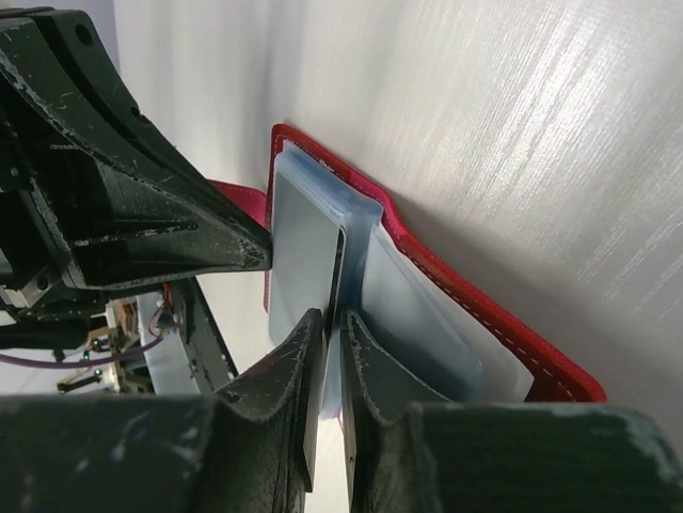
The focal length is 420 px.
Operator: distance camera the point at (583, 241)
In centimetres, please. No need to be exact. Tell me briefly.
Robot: About 8 cm from the camera.
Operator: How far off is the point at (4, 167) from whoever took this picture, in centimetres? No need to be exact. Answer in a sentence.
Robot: I'd say 14 cm.
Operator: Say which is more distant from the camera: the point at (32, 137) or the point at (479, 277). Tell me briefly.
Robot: The point at (32, 137), by depth.
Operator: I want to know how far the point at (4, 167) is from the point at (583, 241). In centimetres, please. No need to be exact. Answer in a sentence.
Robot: It comes to 17 cm.
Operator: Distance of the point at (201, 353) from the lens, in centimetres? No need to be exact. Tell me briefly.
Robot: 41 cm or so.
